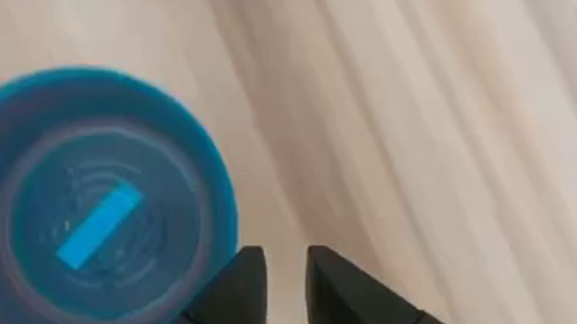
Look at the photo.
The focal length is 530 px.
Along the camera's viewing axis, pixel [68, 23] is 25 centimetres out.
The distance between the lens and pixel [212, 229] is 23 centimetres.
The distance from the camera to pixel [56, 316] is 22 centimetres.
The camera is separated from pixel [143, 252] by 23 centimetres.
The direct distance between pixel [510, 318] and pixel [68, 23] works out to 25 centimetres.
